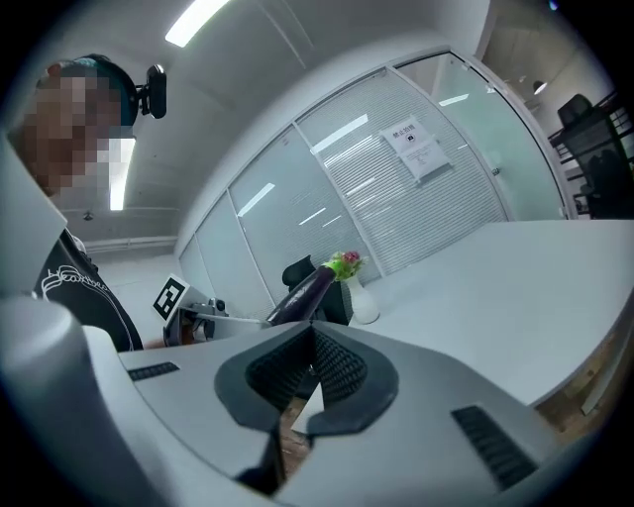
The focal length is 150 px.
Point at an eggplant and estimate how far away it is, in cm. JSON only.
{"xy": [302, 301], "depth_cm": 17.4}
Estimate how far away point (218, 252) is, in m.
1.814
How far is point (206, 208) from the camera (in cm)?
186.7
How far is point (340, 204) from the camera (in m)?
1.139
